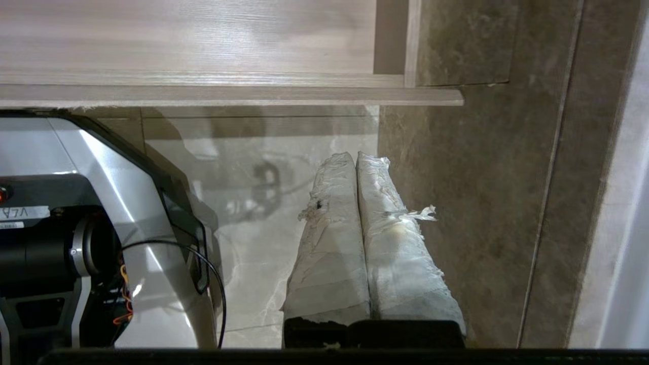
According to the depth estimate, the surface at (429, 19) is 595 mm from the camera.
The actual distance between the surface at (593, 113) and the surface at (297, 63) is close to 396 mm.
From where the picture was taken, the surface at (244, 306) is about 933 mm away.
